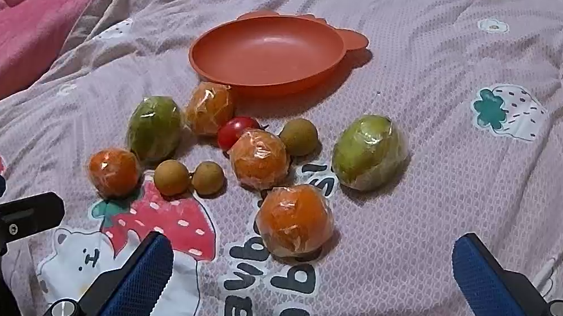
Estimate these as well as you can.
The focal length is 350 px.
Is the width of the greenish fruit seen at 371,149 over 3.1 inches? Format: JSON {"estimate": false}
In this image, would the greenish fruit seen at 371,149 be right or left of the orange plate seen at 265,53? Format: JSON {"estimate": "right"}
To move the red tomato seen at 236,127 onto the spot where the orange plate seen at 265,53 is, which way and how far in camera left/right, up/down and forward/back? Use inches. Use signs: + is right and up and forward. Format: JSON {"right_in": 0.3, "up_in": 3.1, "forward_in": 3.6}
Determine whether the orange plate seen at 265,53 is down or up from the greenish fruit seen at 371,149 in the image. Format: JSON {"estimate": "up"}
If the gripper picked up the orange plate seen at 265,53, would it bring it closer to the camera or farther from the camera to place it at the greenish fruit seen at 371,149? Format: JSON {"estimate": "closer"}
